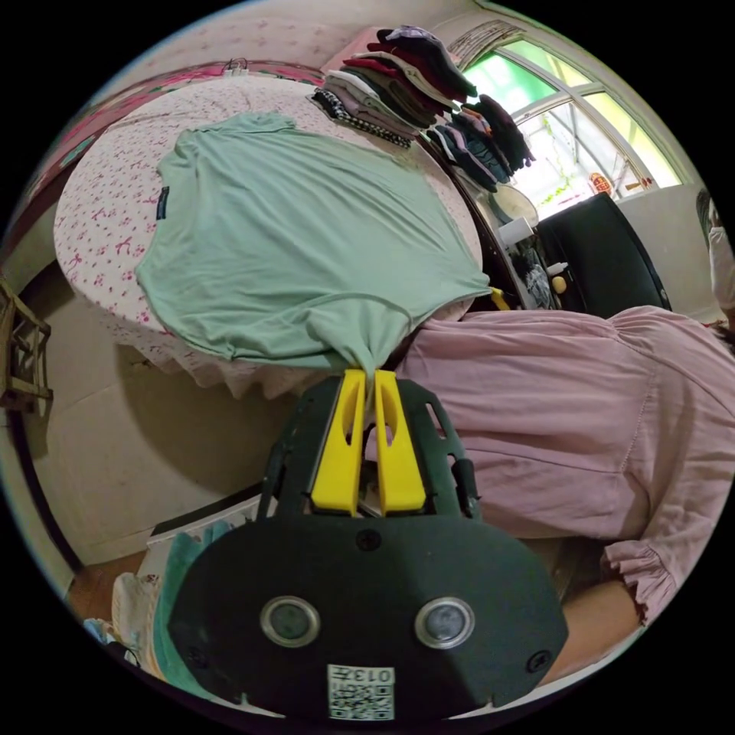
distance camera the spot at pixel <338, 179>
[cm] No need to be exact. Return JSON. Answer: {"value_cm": 27}
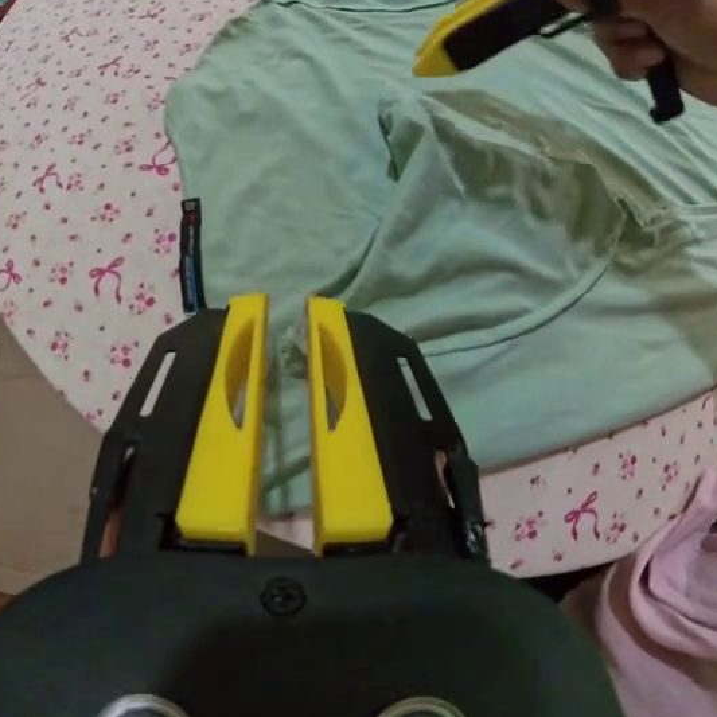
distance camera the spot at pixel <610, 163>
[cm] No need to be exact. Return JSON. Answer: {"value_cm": 20}
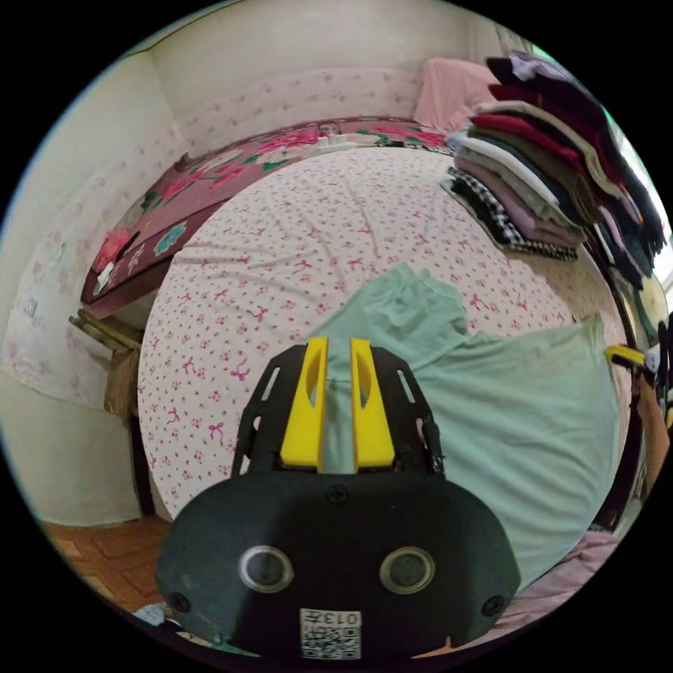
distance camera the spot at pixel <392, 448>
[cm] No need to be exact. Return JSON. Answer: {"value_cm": 6}
